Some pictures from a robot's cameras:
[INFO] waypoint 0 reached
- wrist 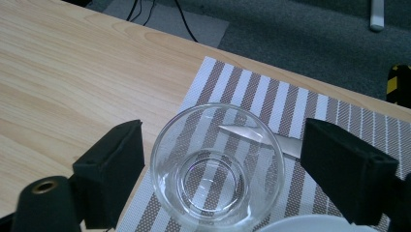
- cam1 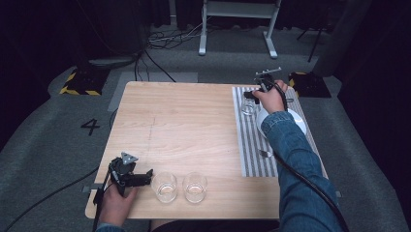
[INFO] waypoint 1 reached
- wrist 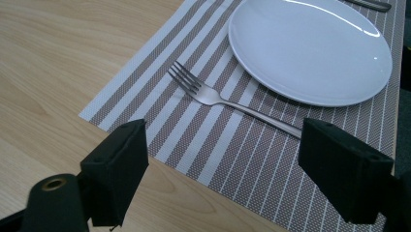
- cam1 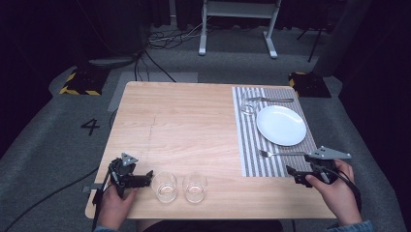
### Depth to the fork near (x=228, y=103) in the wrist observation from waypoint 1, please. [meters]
0.228

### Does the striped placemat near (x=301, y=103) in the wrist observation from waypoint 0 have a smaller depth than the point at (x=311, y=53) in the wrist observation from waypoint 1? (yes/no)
yes

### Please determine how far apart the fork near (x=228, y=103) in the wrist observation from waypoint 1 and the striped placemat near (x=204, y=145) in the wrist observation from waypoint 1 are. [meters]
0.053

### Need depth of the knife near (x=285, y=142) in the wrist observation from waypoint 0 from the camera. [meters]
0.206

